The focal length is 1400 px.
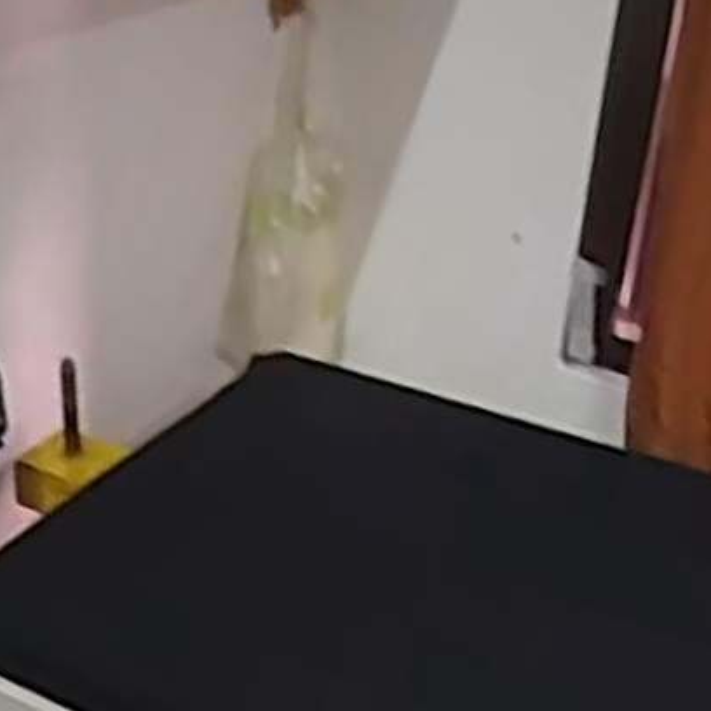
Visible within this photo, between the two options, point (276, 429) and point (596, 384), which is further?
point (596, 384)

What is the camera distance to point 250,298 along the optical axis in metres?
1.316

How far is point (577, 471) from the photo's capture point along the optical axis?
0.992 metres

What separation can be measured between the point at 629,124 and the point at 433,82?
0.659 feet

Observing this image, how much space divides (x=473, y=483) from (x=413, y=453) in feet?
0.159

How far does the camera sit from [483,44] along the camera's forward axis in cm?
122.1

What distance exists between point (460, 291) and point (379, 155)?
15.0 centimetres

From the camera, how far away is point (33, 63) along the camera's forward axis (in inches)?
41.61

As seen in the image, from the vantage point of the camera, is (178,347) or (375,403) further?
(178,347)

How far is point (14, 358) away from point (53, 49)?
0.827ft

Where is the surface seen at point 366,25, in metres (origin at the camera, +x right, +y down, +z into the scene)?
(0.010, -0.291, 1.227)

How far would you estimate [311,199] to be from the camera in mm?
1313

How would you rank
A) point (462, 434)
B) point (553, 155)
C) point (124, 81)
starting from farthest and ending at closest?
point (553, 155) → point (124, 81) → point (462, 434)

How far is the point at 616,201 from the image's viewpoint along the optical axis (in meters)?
1.385

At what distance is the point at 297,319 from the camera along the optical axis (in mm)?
1350

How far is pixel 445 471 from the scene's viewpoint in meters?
1.020

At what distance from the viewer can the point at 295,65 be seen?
1257mm

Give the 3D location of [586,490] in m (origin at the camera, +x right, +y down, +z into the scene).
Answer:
(0.160, 0.094, 0.986)

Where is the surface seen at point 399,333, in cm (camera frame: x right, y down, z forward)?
(4.2, -2.1, 134.6)

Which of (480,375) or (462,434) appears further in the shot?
(480,375)

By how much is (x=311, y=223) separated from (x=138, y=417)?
0.242m

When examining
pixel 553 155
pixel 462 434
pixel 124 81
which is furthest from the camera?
pixel 553 155

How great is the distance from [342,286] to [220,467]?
0.347 meters
